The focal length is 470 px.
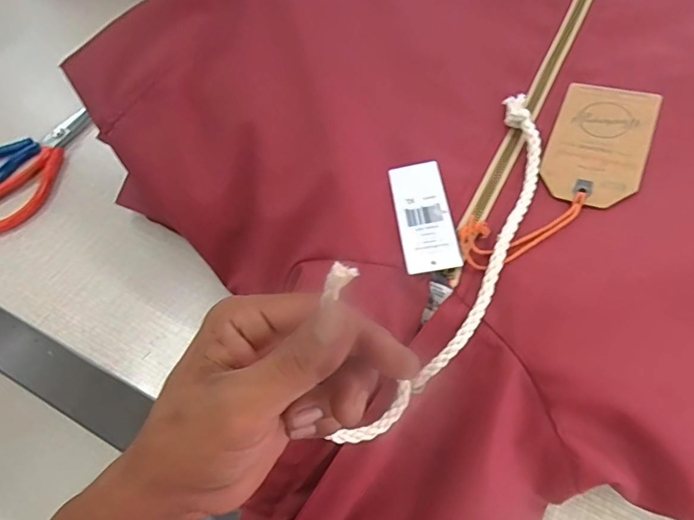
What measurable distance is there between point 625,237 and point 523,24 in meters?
0.19

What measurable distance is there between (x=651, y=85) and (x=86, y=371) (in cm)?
139.0

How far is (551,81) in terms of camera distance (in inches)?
13.58

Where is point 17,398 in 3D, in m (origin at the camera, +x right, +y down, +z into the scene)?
(-0.445, 0.188, 0.641)

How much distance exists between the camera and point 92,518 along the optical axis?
0.20m

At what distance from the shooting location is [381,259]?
28.8cm

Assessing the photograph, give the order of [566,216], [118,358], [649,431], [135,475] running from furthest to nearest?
1. [118,358]
2. [566,216]
3. [649,431]
4. [135,475]

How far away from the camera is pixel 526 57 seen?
1.155ft

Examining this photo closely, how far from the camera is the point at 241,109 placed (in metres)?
0.32

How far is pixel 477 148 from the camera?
0.33m

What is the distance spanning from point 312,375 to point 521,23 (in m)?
0.33

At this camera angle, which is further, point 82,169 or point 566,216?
point 82,169

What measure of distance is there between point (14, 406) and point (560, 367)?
0.69 meters

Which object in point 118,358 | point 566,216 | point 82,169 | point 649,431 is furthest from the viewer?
point 82,169

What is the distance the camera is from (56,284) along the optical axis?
392 mm

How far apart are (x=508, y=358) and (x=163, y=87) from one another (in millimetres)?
293

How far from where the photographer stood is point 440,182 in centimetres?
31.1

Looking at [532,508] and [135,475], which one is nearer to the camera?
[135,475]

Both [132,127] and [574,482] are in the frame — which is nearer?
[574,482]

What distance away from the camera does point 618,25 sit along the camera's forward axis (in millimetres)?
354

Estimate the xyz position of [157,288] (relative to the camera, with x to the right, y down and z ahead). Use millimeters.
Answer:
(-155, 23, 388)

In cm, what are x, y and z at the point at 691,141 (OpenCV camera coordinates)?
(21.5, -7.4, 29.7)

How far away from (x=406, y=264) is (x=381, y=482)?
0.451ft
